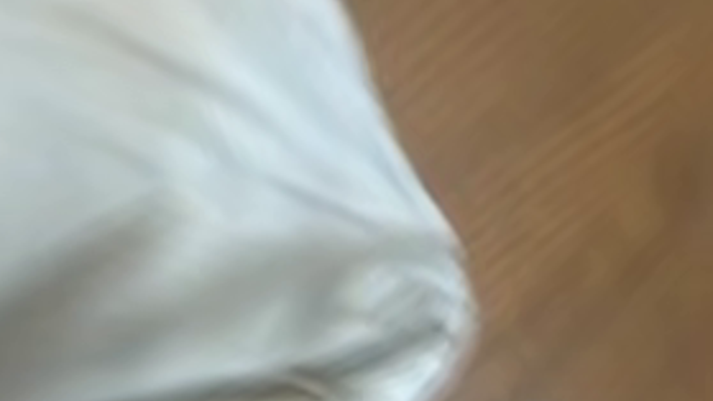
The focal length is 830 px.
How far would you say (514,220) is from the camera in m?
0.367

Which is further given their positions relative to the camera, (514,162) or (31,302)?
(514,162)

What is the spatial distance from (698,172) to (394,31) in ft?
0.544

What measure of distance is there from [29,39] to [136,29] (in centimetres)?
4.0

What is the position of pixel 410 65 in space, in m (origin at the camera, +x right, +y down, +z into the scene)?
(0.023, -0.059, 0.357)

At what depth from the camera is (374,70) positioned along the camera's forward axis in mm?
352

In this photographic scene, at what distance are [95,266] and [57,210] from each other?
2.5 cm

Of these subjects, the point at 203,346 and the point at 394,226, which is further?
the point at 394,226

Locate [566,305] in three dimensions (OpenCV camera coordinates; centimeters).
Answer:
(9.3, 4.6, 37.2)

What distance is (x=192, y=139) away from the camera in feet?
1.076

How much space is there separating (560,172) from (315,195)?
115mm

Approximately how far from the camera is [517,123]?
0.371m

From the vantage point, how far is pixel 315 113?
1.126 feet

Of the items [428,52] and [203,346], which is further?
[428,52]

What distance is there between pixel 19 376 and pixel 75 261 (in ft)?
0.146

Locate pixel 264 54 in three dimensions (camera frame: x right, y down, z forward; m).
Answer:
(-0.038, -0.060, 0.338)

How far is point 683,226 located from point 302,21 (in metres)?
0.204

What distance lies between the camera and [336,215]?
343mm

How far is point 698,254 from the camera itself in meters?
0.395

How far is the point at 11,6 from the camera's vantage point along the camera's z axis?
31.0cm

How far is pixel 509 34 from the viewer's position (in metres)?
0.373
